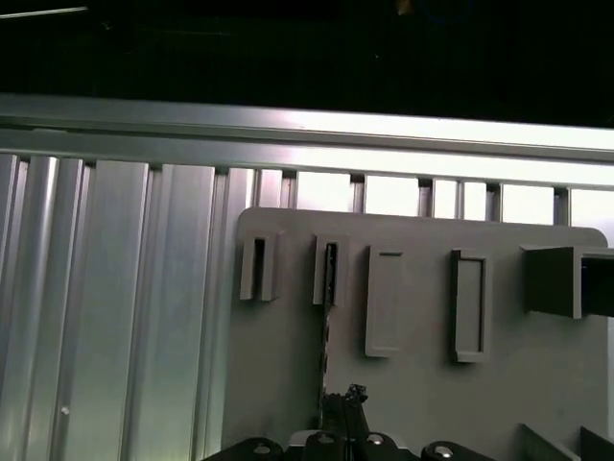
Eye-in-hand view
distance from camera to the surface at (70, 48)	1.00 m
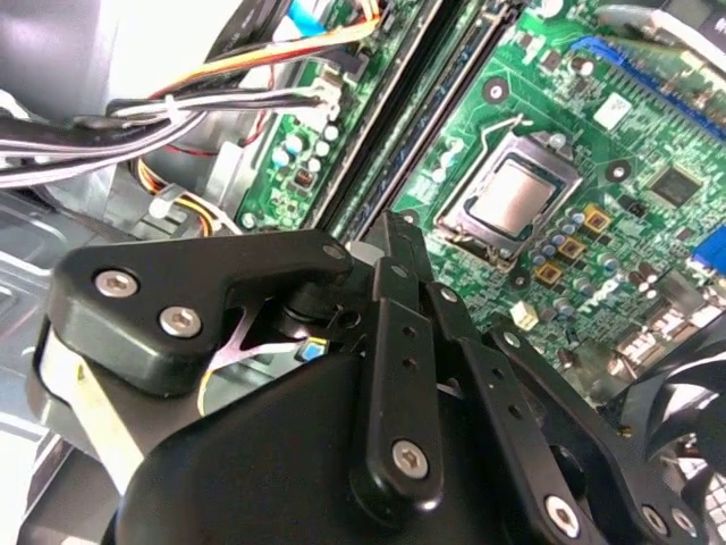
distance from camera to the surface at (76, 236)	0.25 m
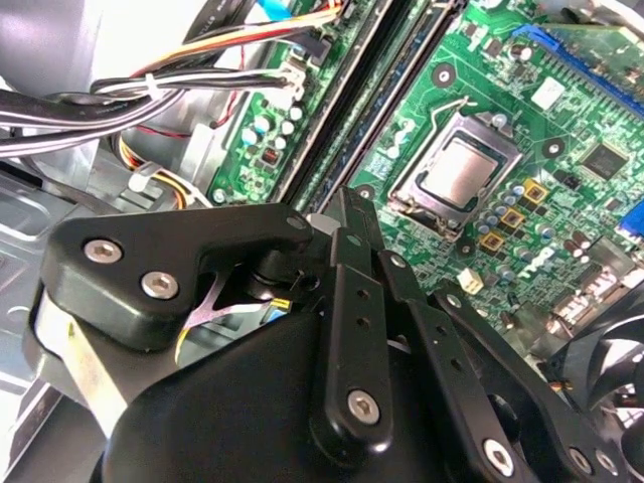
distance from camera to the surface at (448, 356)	0.09 m
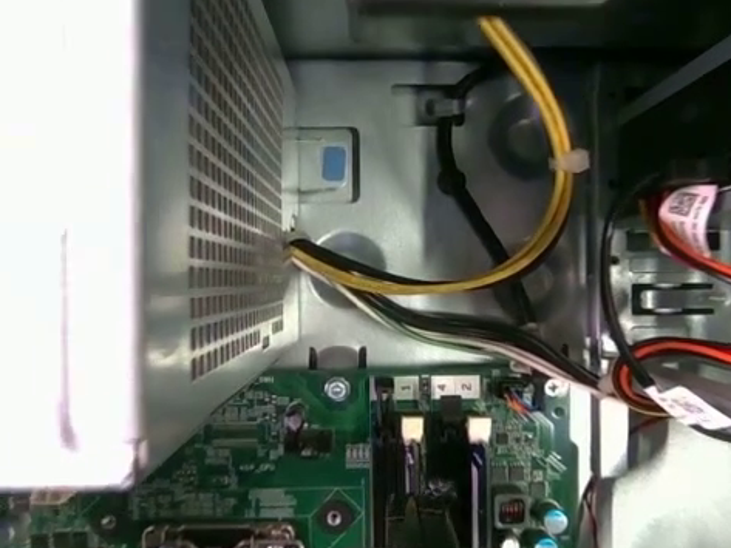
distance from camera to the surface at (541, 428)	0.21 m
